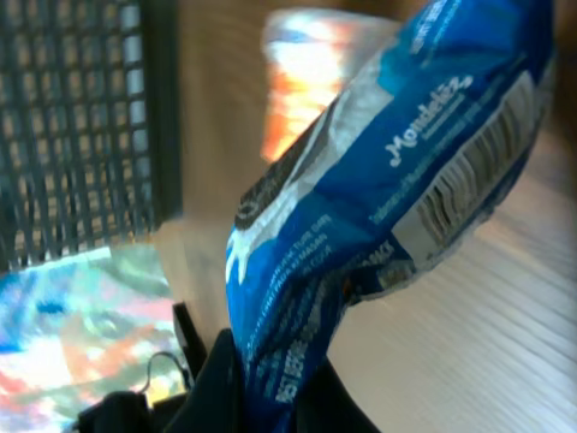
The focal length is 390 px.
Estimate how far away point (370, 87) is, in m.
0.07
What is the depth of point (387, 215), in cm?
6.2
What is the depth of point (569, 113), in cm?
9.6
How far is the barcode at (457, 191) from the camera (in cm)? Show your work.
Real size ≈ 3.2 cm
Edge pixels: (408, 251), (534, 97)
Size in pixels = sqrt((534 - 408)^2 + (251 - 97)^2) = 199 px
Depth = focal length * real size / size in pixels = 390 * 3.2 / 199 = 6.3 cm
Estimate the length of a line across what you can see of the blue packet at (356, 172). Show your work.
Real size ≈ 3.4 cm
Edge pixels: (309, 128), (444, 256)
Size in pixels = sqrt((444 - 309)^2 + (256 - 128)^2) = 186 px
